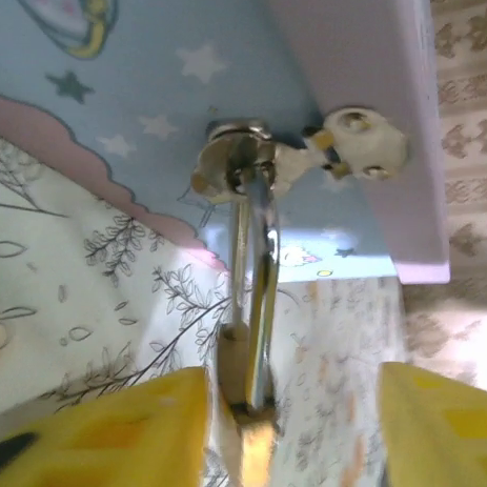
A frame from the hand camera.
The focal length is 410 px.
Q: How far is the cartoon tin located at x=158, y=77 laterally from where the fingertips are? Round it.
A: 0.02 m left
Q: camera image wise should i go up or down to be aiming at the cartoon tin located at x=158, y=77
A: Up
